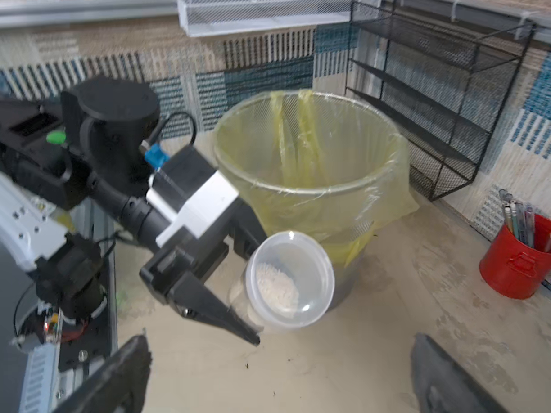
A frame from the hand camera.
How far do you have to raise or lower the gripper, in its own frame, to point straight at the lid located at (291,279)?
down 46mm
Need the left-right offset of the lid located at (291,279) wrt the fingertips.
right 5mm
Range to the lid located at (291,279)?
190mm
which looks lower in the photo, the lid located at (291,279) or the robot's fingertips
the robot's fingertips
